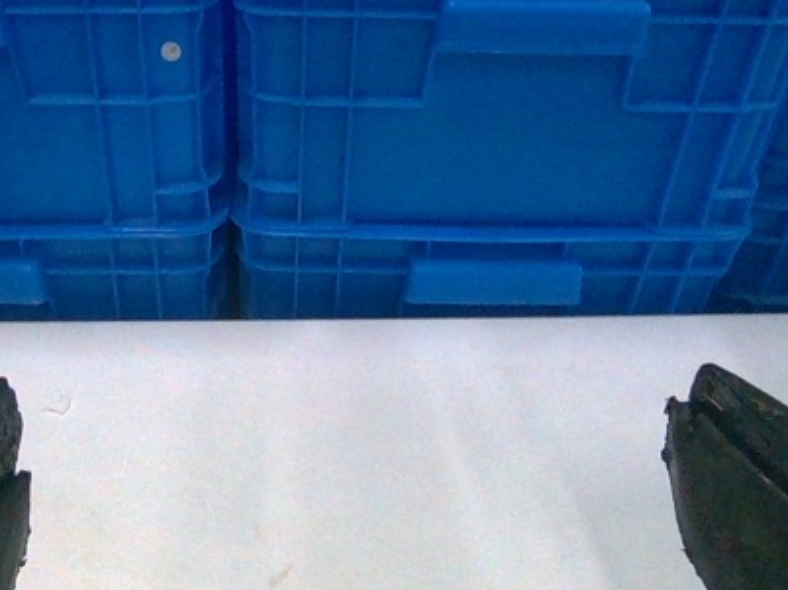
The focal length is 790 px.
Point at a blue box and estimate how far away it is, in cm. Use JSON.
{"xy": [359, 271], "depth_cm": 48.1}
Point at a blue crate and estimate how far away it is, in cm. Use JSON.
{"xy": [477, 79], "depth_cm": 42.0}
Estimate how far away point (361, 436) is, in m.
0.401
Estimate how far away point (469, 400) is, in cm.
42.2
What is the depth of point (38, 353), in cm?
44.9
